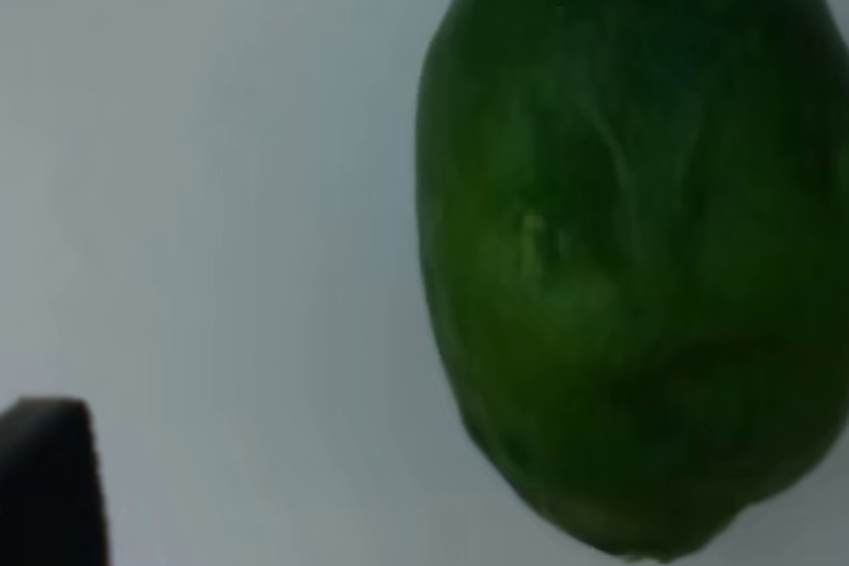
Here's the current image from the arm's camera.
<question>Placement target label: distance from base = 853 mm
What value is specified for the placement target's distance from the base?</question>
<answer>853 mm</answer>
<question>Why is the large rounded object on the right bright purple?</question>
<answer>It is green, not purple.</answer>
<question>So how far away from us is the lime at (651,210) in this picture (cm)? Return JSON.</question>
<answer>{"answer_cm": 14.5}</answer>
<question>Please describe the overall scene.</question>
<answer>A large, smooth, green object resembling a fruit or vegetable occupies the right side of the view and extends beyond the top edge. A dark object is partly visible in the lower left corner. The background is a plain, pale grey surface.</answer>
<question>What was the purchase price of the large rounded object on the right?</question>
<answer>The price of that object cannot be determined from the photo.</answer>
